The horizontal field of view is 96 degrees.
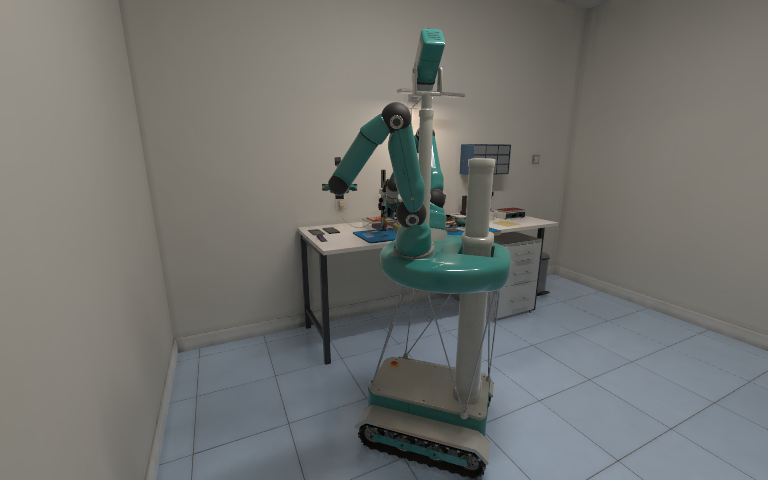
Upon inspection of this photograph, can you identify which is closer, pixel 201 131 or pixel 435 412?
pixel 435 412

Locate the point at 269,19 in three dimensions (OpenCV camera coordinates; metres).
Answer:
(-0.678, -1.305, 2.052)

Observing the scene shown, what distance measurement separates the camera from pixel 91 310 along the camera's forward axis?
96.0 cm

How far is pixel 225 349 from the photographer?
2.27 m

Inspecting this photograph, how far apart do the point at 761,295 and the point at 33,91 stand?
3659 millimetres

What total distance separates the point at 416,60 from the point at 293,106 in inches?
46.00

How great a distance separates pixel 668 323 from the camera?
8.635 ft

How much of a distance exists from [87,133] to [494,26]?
2777 mm

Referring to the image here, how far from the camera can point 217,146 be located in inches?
81.96

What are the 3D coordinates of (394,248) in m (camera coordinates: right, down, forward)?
(0.040, 0.032, 1.324)

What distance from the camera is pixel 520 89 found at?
9.749 feet

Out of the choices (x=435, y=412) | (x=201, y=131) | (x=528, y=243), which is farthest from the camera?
(x=528, y=243)

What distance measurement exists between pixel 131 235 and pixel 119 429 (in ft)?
2.54

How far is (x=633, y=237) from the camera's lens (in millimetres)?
2948

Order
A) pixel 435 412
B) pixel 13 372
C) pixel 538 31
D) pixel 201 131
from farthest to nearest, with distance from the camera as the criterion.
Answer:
pixel 538 31 > pixel 201 131 > pixel 435 412 > pixel 13 372

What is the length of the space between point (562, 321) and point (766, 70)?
2020 millimetres

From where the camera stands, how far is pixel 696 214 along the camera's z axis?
2542mm

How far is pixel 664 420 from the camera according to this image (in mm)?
1677

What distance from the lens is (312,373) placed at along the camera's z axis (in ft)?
6.65

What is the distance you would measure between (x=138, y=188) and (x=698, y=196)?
3.59 m

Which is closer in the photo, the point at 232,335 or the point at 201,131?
the point at 201,131

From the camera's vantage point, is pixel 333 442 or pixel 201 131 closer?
pixel 333 442

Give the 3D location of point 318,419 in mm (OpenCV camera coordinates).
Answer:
(-317, 869, 1679)
